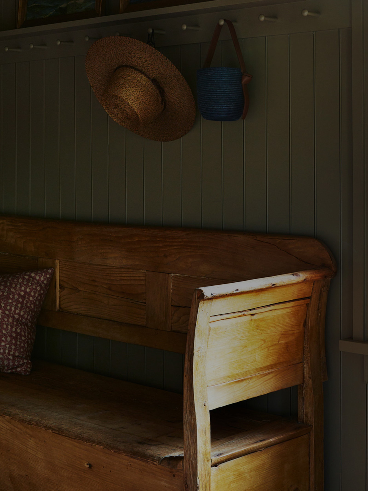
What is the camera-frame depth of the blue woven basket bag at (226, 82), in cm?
229.1
